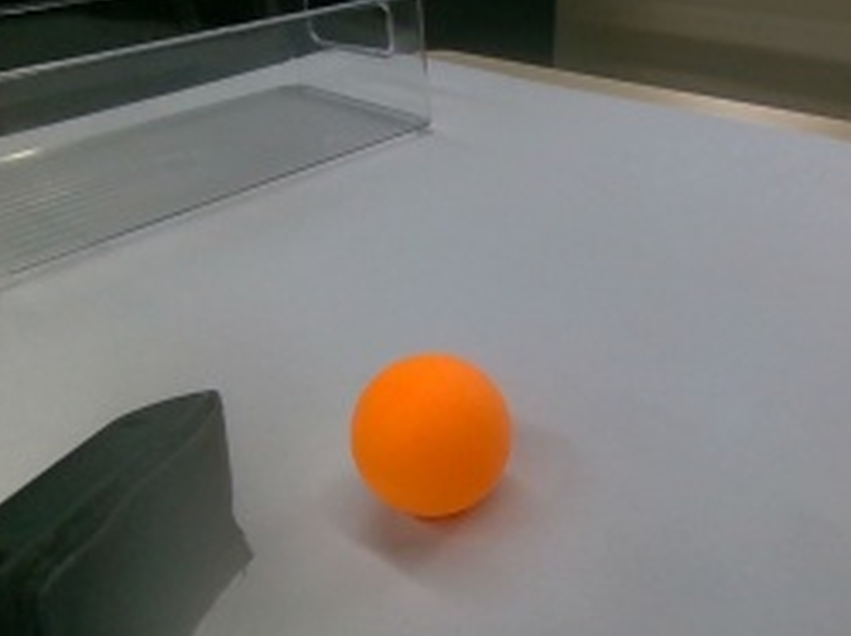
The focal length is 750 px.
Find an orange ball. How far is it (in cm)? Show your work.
Location: (432, 418)
Endpoints: (353, 435), (510, 435)
Span in pixels = 510 - 353 = 157 px
Physical span ~ 3.8 cm
Depth = focal length * physical span / span in pixels = 750 * 3.8 / 157 = 18.2 cm
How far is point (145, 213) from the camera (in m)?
0.335
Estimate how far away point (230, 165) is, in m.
0.357
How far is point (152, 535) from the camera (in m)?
0.071
